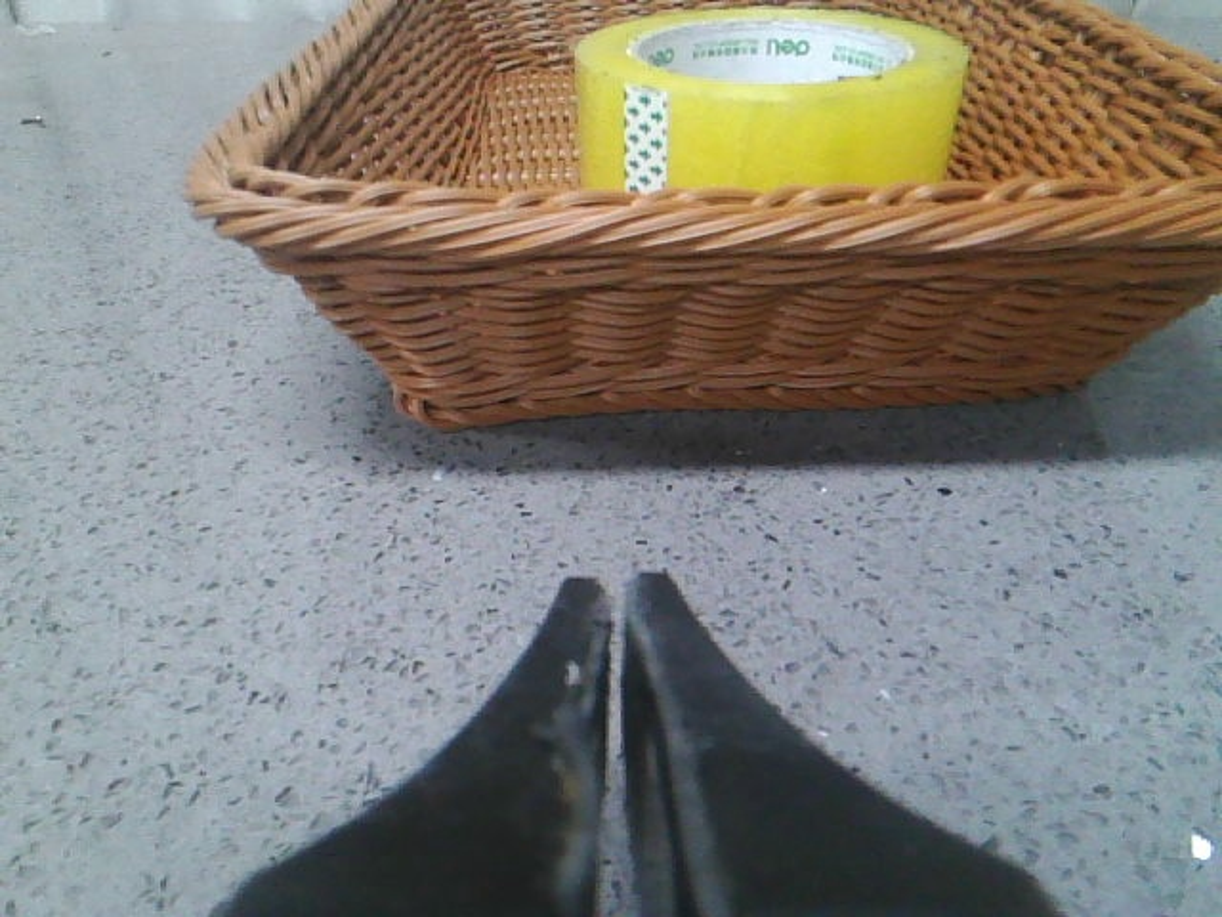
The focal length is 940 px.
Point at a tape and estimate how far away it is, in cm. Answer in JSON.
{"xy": [757, 96], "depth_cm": 23.4}
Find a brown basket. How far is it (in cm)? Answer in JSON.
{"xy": [999, 314], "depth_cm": 20.0}
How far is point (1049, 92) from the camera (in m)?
0.300
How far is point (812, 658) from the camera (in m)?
0.174
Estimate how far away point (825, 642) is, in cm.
17.7
